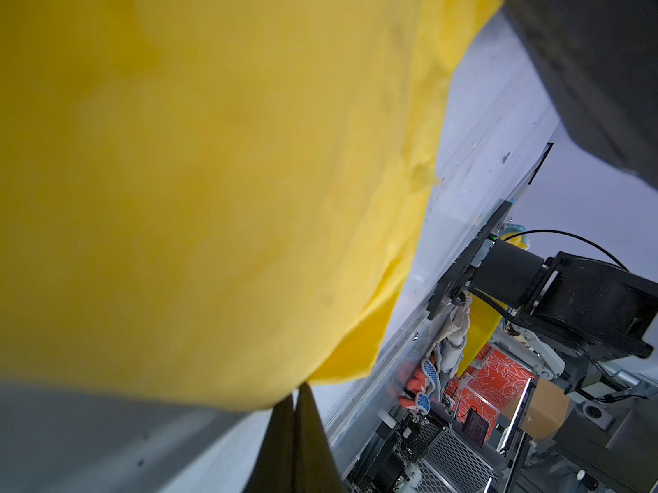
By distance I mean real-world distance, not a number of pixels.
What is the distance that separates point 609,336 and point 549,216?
1.294ft

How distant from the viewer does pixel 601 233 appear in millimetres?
555

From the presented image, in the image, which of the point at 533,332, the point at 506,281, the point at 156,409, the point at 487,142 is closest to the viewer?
the point at 156,409

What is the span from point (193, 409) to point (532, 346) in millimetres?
335

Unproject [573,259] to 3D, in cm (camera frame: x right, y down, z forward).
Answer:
(25.1, 1.3, 32.0)

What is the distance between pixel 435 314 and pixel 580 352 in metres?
0.121

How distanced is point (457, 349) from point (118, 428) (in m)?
0.677

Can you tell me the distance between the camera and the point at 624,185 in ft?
1.664

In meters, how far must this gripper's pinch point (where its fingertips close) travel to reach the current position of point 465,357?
0.764

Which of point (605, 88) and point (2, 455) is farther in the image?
point (605, 88)

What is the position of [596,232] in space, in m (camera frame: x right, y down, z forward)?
(0.475, -0.025, 0.559)

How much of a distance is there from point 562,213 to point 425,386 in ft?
1.371

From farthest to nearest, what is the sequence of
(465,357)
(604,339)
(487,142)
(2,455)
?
(465,357) → (604,339) → (487,142) → (2,455)

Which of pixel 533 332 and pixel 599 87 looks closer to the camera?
pixel 599 87

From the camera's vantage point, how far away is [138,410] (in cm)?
5.1

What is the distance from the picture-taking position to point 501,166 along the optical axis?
0.244m

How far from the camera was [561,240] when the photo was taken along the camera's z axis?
59.6 cm

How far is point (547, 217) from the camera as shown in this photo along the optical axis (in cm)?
60.1

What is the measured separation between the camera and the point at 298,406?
0.266ft

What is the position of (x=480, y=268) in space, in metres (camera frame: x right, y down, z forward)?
(0.174, 0.023, 0.350)

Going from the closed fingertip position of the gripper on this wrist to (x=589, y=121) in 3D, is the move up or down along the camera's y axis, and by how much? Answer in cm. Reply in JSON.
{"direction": "up", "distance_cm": 7.5}

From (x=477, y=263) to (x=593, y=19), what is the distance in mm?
327

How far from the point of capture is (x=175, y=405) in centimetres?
5.9

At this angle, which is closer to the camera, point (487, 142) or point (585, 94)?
point (585, 94)

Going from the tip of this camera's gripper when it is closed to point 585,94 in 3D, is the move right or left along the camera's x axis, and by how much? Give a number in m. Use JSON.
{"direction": "right", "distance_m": 0.062}

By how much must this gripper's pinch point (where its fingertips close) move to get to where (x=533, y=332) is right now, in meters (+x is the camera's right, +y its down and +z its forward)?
(0.217, 0.032, 0.214)

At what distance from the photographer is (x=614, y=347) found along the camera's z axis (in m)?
0.270
